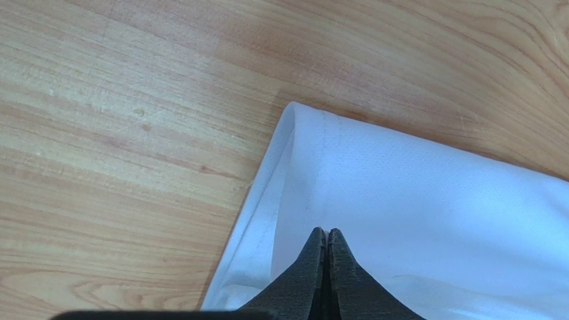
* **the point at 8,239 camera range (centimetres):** 19
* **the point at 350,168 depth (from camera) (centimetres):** 19
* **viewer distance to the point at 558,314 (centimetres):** 23
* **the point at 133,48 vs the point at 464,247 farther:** point at 464,247
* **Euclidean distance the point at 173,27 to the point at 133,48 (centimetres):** 2
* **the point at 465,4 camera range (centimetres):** 17
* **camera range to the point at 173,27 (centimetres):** 16
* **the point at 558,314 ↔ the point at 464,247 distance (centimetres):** 9
